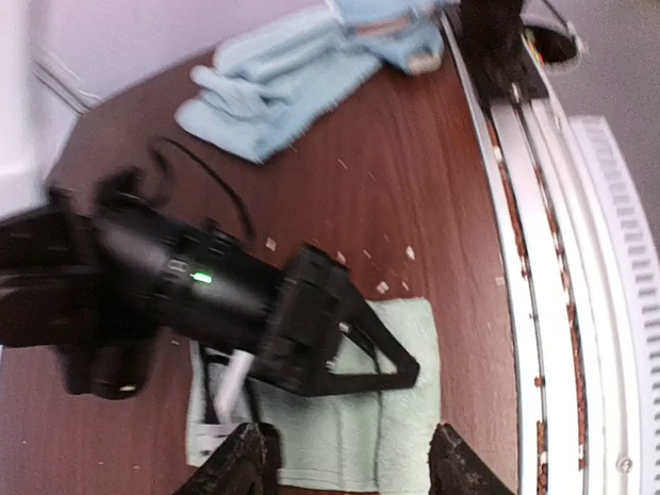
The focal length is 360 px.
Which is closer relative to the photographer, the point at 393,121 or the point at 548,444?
the point at 548,444

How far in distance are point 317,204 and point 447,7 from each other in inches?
12.60

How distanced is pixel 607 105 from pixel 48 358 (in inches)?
27.02

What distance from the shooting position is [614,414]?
165 millimetres

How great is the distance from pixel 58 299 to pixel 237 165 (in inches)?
10.36

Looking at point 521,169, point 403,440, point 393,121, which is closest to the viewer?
point 403,440

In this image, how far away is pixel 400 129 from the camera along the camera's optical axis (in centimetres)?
30.9

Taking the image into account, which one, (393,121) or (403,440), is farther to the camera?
(393,121)

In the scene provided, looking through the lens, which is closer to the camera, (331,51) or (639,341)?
(639,341)

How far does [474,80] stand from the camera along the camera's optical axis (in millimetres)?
301

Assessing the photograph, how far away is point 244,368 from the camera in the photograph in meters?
0.161

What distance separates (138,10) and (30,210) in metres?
0.572

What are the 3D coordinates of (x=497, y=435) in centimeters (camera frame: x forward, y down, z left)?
(19.0, 12.1, -10.7)

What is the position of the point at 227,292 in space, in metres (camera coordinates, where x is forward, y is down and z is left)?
(0.165, 0.021, 0.049)

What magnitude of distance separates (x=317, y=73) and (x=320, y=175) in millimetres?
136

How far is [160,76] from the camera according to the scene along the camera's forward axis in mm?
518

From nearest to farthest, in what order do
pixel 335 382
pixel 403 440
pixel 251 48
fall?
pixel 335 382
pixel 403 440
pixel 251 48

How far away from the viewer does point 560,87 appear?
10.73 inches

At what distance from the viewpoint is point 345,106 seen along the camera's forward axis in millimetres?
342

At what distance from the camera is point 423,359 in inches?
8.81

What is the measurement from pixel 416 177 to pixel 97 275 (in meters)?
0.240

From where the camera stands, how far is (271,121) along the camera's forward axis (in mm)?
339

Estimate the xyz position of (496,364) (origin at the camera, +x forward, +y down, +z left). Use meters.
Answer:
(0.210, 0.077, -0.110)
